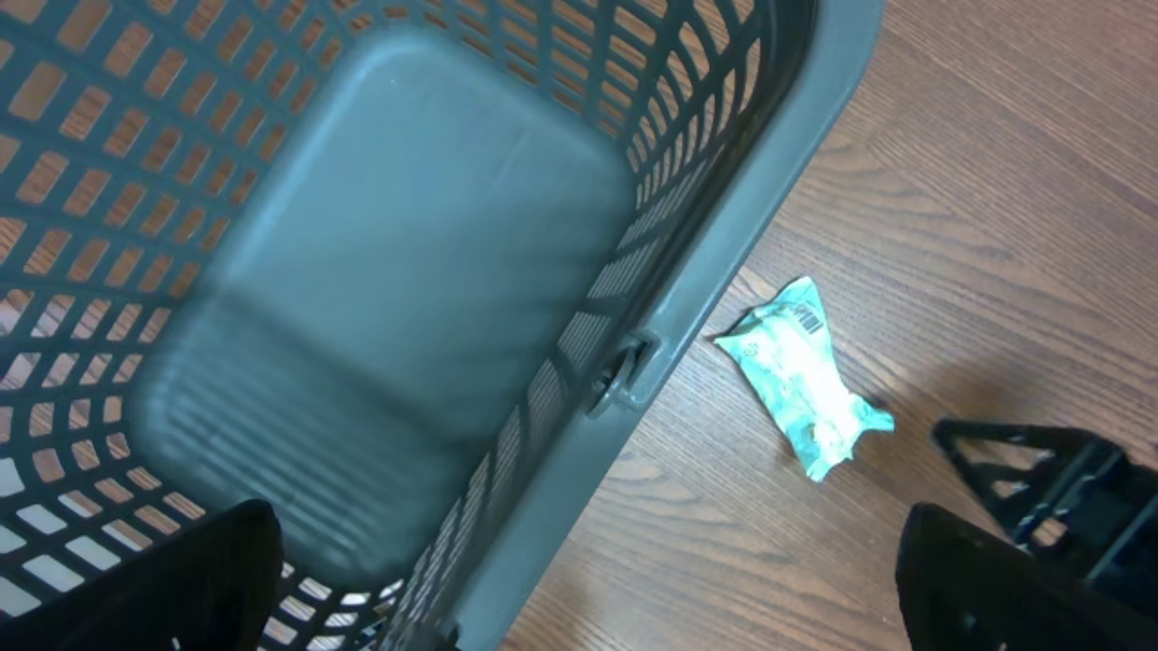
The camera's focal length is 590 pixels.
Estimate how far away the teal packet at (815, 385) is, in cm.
43.6
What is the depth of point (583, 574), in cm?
43.6
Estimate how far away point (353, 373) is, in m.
0.417
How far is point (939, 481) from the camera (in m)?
0.436
